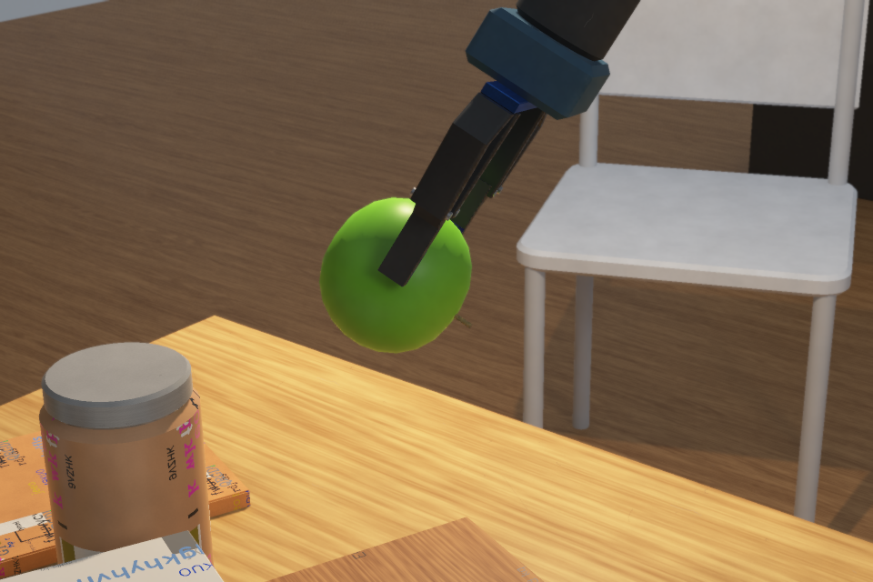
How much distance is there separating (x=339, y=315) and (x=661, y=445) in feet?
5.670

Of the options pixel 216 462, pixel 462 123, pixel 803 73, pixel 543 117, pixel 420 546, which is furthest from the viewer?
pixel 803 73

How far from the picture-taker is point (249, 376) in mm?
1058

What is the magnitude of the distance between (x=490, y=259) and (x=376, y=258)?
97.79 inches

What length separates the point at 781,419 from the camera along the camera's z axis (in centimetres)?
248.0

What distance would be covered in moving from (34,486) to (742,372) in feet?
6.358

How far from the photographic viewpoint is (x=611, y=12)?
27.47 inches

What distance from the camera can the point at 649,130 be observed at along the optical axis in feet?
13.568

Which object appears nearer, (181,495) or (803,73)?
(181,495)

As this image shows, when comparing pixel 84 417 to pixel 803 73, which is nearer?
pixel 84 417

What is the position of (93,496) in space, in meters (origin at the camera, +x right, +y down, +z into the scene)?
(-0.167, 0.100, 0.710)

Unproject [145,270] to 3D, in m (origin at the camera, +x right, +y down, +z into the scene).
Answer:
(-0.631, -0.044, 3.168)

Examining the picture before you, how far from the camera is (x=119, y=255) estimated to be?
10.674 ft

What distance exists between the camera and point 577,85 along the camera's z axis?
689mm

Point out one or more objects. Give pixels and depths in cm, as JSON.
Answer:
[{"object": "jar", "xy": [123, 449], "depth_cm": 70.1}]

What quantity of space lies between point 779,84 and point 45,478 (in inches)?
60.27

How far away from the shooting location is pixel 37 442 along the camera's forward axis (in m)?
0.944

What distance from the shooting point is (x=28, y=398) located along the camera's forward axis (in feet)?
3.373
